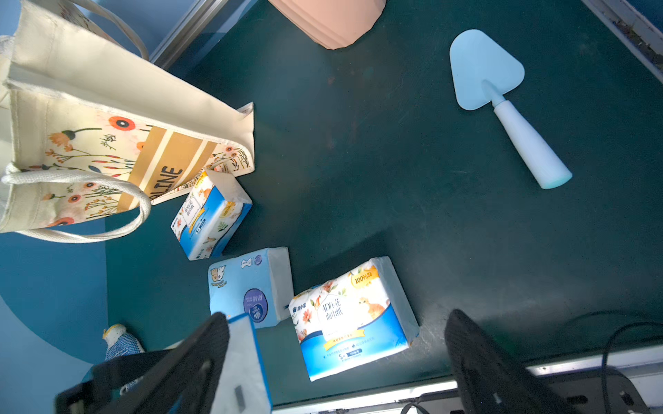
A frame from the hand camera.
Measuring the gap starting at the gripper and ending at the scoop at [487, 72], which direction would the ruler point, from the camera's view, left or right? right
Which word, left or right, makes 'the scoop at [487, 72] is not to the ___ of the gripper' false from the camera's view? right
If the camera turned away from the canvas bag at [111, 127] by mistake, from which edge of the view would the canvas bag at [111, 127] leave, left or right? left
